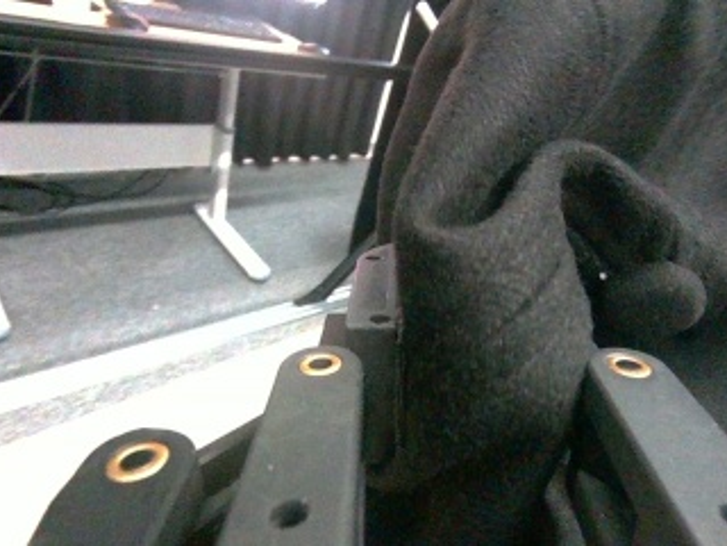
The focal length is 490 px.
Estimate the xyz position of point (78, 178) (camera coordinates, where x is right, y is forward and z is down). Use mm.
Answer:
(-1105, 1997, -368)

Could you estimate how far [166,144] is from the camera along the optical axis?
165.0 centimetres

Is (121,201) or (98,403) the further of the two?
(121,201)

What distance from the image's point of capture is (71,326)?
136.7 cm

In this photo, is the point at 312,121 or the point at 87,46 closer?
the point at 87,46

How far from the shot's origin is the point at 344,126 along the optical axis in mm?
2622

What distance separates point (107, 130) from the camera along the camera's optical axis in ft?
5.00

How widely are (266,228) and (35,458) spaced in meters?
1.64

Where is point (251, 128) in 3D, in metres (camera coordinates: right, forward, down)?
(-0.510, 2.300, -0.661)

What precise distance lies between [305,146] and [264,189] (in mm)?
394

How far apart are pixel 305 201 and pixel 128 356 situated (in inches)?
46.58

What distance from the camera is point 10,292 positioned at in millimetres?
1421

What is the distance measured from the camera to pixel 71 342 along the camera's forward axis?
1318 millimetres

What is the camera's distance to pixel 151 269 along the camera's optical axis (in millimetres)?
1643

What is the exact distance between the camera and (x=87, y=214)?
1.81 m

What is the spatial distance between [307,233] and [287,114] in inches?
26.25

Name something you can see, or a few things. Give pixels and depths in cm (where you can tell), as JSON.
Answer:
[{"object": "metal-legged desk", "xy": [64, 146], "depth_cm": 149.0}, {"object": "dark cloth", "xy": [487, 342]}]

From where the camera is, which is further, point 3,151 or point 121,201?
point 121,201
